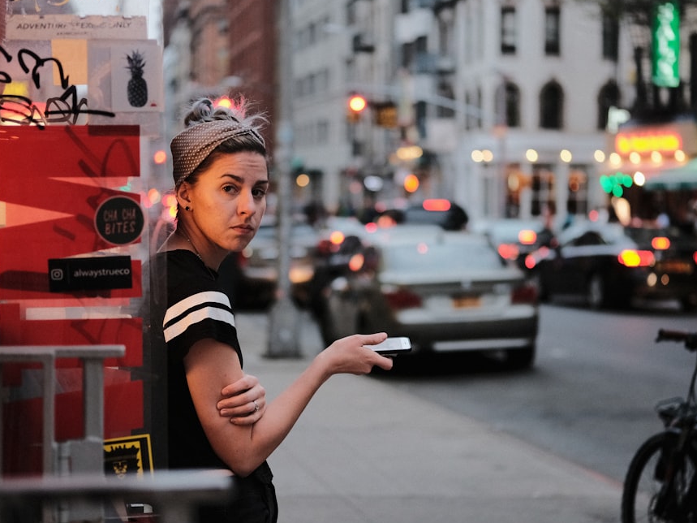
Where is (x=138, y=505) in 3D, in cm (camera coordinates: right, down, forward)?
(-47, 54, 263)

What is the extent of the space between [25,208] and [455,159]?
58.9 meters

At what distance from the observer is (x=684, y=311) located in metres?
20.4

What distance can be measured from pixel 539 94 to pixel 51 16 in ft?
186

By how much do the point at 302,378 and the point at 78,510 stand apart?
63cm

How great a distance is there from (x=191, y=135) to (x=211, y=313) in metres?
0.45

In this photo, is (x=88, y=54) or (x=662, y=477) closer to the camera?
(x=88, y=54)

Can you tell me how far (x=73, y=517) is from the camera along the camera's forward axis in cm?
225

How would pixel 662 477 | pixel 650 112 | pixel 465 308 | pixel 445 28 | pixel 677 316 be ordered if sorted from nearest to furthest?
pixel 662 477
pixel 465 308
pixel 677 316
pixel 650 112
pixel 445 28

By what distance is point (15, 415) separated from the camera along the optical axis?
8.00 ft

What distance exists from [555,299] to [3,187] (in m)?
23.1

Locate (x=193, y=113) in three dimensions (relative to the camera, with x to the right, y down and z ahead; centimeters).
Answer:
(-39, -37, 297)

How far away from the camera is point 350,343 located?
8.81ft

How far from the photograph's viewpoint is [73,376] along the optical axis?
8.12 feet

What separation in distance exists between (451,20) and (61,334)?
60857 millimetres

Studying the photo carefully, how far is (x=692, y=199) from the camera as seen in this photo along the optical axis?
35.8 meters

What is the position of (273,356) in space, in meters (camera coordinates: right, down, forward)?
(-0.95, 1.19, 14.84)

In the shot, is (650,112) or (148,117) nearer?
(148,117)

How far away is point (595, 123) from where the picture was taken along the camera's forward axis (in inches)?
2337

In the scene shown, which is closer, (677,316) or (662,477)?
(662,477)

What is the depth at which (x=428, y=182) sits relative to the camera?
65637mm

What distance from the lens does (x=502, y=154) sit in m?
51.5

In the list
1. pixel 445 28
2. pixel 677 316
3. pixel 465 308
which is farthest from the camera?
pixel 445 28
